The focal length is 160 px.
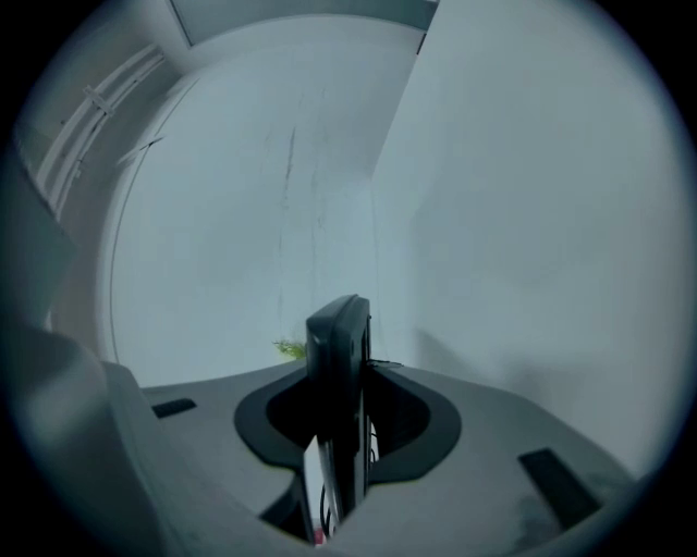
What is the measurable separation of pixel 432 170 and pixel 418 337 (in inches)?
11.06

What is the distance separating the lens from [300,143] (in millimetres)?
559

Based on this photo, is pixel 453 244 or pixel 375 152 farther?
pixel 375 152

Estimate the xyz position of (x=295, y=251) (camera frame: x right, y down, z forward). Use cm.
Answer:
(-17.4, -8.1, 51.8)

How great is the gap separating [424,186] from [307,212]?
0.404 m

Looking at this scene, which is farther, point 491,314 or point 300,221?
point 300,221

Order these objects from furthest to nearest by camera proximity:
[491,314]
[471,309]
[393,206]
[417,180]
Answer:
[393,206], [417,180], [471,309], [491,314]

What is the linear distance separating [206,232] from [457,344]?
79.1cm

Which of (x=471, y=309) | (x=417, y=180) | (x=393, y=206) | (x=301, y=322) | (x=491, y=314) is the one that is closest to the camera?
(x=491, y=314)

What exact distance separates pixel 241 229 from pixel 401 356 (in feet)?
2.083

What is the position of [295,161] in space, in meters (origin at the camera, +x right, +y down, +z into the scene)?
(-0.209, -0.450, 0.549)

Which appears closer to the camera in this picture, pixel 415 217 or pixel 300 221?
pixel 415 217

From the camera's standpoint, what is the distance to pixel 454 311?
185 millimetres

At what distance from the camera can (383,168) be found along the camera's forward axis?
0.418 m

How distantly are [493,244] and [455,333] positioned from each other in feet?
0.383

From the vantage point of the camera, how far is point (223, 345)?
467 mm

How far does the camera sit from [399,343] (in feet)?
1.189

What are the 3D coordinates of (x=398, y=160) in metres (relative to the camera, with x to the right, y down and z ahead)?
(0.112, -0.267, 0.323)

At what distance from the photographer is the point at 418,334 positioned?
27.6 cm

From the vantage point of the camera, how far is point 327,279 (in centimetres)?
51.5

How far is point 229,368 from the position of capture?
461 millimetres

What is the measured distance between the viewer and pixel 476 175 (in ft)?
0.433

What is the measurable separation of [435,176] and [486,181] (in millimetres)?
99
